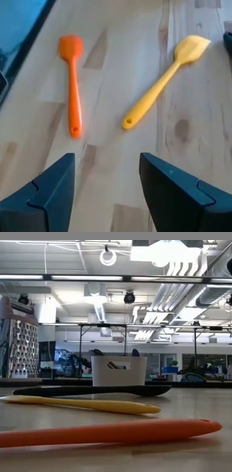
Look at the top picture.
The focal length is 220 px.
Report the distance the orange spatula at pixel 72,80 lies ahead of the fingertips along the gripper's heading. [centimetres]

22.9 centimetres.

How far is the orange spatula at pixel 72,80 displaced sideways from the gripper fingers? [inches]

Left by 1.4 inches.

